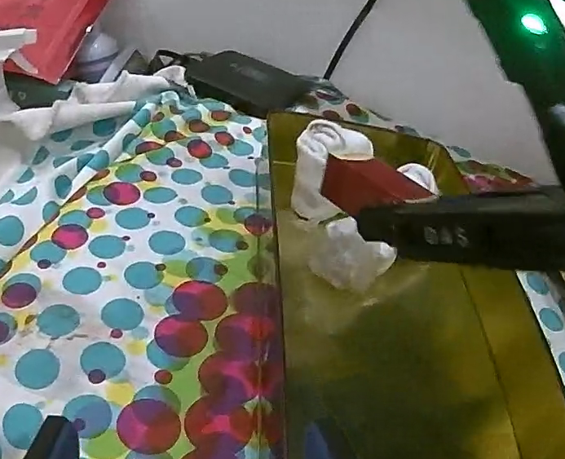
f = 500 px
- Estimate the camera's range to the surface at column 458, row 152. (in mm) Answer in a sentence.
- The surface at column 458, row 152 lies at roughly 545 millimetres from the camera.
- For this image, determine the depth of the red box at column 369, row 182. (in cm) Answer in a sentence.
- Relative to the camera, the red box at column 369, row 182 sits at a depth of 26.4 centimetres.
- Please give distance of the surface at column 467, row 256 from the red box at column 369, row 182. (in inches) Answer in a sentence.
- As the crow flies, the surface at column 467, row 256 to the red box at column 369, row 182 is 4.2 inches.
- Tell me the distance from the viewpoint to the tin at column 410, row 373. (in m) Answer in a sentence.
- Measured from the camera, the tin at column 410, row 373 is 0.276 metres away.
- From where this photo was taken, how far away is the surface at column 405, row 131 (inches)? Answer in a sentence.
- Looking through the camera, the surface at column 405, row 131 is about 21.7 inches away.
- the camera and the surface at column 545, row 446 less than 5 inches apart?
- no
